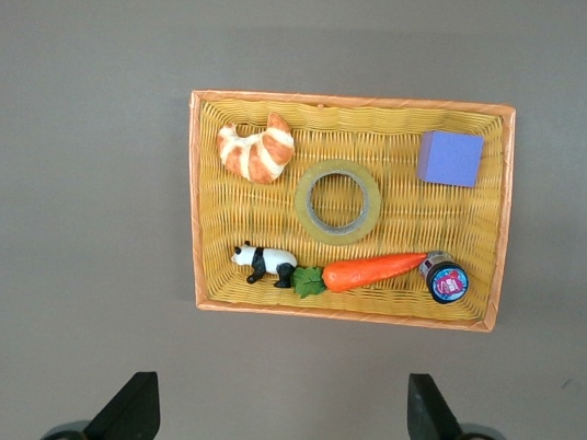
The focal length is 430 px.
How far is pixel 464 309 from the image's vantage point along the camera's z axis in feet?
1.813

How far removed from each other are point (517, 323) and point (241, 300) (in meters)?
0.394

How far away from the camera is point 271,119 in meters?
0.552

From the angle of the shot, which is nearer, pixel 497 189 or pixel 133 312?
pixel 497 189

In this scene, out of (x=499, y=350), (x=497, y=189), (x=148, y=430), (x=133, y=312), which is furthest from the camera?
(x=133, y=312)

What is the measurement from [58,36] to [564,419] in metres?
0.914

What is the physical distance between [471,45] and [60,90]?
565 mm

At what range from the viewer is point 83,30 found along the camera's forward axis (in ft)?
1.975

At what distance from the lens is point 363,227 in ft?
1.860

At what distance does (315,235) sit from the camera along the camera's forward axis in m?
0.576

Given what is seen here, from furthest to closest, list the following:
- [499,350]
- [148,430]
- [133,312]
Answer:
[133,312], [499,350], [148,430]

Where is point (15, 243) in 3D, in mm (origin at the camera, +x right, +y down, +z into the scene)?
(-422, 36, 656)

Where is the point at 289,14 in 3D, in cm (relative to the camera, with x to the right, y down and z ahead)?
(-0.5, -27.0, 56.9)

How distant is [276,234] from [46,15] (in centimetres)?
43.6

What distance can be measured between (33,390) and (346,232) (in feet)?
1.873

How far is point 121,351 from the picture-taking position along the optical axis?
66.3cm

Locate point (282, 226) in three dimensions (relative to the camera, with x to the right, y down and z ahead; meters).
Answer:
(-0.016, 0.009, 0.605)

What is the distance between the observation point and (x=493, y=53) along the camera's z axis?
0.547m

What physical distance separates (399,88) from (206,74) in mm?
261

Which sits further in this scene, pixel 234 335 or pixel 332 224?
pixel 234 335

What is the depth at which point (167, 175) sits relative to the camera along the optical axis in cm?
61.7

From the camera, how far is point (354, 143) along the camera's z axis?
0.579 meters

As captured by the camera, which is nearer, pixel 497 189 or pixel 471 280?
pixel 497 189
